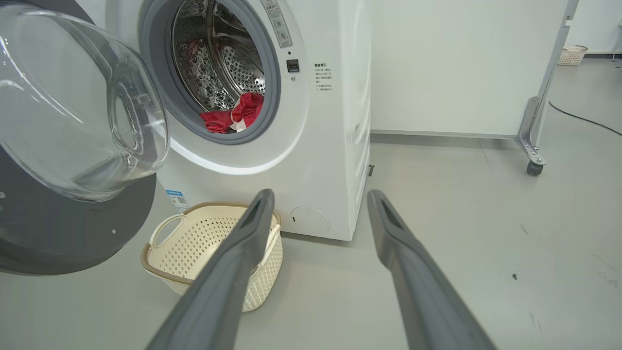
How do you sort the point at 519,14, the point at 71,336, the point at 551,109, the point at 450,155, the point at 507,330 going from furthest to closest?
the point at 551,109
the point at 450,155
the point at 519,14
the point at 71,336
the point at 507,330

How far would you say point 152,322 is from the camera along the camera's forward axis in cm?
52.9

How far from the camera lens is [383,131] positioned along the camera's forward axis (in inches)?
42.25

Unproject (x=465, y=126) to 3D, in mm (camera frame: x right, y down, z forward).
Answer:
(624, -189, 946)

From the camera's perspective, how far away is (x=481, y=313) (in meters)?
0.465

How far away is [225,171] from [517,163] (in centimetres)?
102.0

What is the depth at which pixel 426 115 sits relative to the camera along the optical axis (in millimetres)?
971

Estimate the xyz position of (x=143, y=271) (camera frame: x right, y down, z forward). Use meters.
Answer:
(-0.459, 0.271, 0.657)

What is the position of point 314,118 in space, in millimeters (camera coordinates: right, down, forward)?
(11, -106, 458)

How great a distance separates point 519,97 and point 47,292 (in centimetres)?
160.4

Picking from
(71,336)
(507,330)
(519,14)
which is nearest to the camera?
(507,330)

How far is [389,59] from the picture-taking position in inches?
35.30

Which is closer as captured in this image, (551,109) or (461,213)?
(461,213)

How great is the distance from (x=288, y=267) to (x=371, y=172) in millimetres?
500

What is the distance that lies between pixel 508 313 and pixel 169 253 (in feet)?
2.458

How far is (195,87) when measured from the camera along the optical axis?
2.109 ft

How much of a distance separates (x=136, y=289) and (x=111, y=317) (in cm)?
7.6

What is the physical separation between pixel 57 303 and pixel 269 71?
0.805m

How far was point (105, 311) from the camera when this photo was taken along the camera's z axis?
56.2 centimetres

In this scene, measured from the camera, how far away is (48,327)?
53.5 cm

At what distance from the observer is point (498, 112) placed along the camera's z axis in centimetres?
87.5

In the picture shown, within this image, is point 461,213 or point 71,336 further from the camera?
point 461,213

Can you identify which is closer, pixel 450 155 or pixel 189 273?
pixel 189 273
